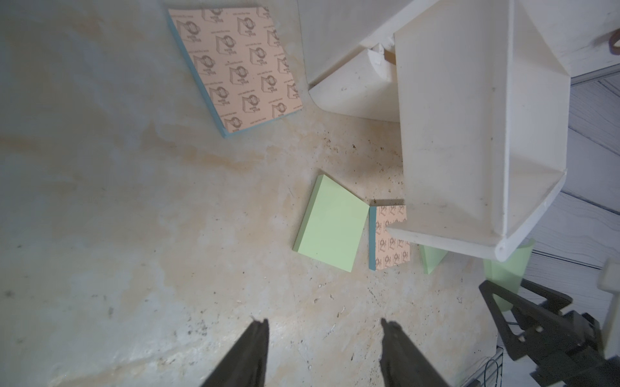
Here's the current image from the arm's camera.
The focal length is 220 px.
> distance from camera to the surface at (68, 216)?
12.3 cm, roughly.
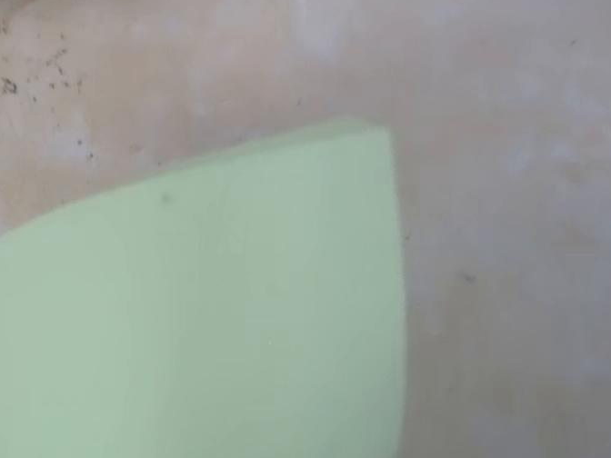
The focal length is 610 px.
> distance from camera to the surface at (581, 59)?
22.0 cm, roughly.
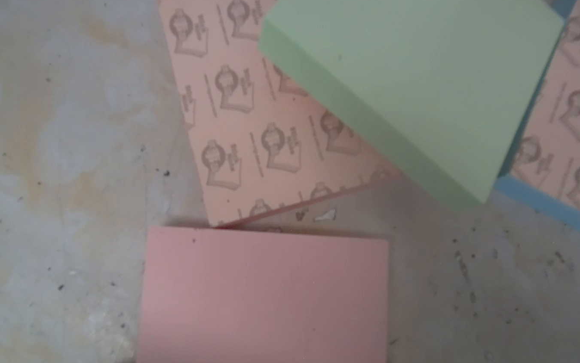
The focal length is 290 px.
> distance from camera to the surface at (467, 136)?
9.0 cm, roughly.
